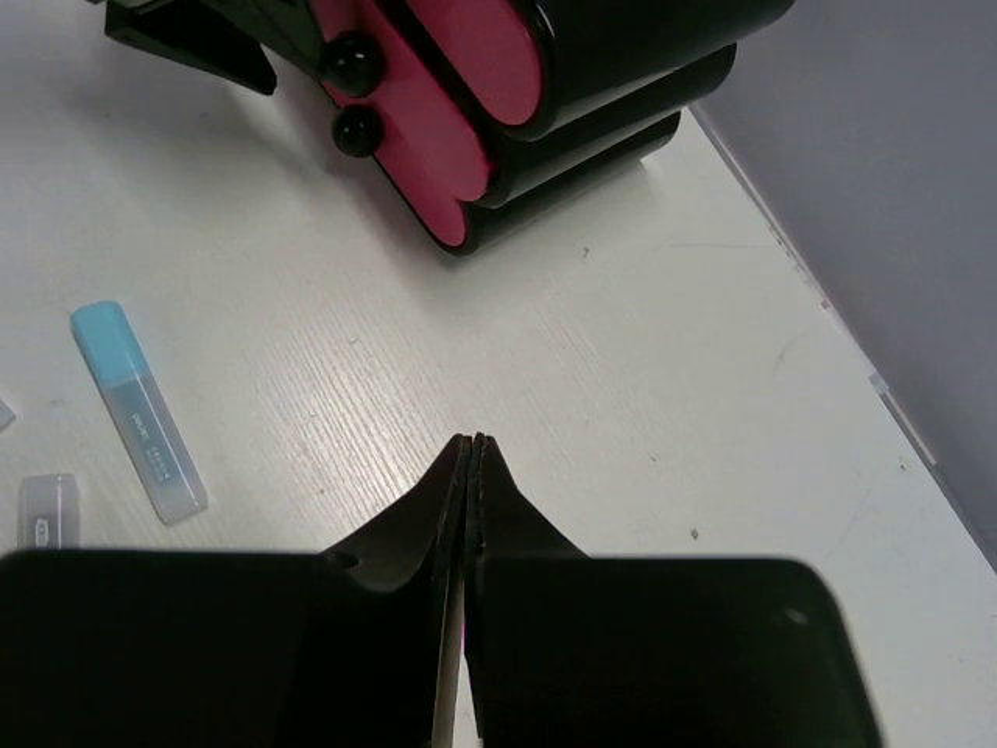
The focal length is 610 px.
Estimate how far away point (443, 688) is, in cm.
6.9
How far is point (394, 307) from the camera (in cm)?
37.6
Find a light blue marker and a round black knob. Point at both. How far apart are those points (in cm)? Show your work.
Light blue marker: pixel (119, 366), depth ≈ 30.3 cm
Round black knob: pixel (354, 66), depth ≈ 30.6 cm
Difference across the image ≈ 19.2 cm
Depth difference = 30.6 - 30.3 = 0.3 cm
Straight-line distance = sqrt(difference across the image^2 + depth difference^2) = sqrt(19.2^2 + 0.3^2) = 19.2 cm
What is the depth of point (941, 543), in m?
0.464
